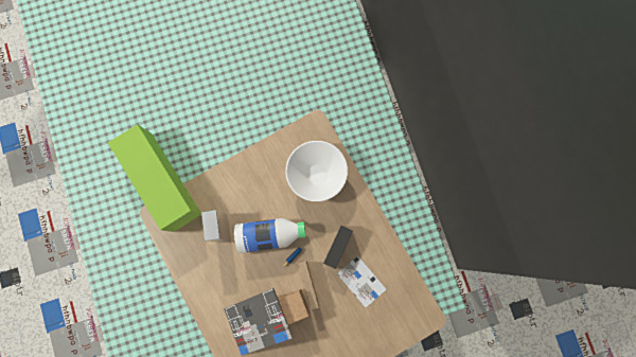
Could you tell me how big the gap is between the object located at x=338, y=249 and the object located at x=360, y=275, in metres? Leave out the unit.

0.009

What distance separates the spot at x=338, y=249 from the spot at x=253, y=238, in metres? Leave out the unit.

0.161

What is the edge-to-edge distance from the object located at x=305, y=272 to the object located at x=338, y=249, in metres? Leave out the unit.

0.031

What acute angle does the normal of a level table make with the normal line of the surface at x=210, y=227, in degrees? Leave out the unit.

0

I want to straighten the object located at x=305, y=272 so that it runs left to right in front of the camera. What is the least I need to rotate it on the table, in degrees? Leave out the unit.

74

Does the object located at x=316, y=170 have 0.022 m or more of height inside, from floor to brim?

yep

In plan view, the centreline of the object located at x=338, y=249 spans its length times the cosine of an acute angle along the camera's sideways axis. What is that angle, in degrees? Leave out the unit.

65

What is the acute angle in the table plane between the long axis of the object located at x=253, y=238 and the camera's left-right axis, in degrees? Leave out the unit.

8

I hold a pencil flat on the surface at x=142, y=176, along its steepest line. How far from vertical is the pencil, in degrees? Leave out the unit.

90

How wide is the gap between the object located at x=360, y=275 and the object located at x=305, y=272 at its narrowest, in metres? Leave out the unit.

0.051

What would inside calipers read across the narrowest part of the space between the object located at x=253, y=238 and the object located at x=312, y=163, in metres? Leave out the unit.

0.045

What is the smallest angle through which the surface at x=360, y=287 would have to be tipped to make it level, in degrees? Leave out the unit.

0

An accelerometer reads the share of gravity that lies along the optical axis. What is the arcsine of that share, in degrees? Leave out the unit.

81

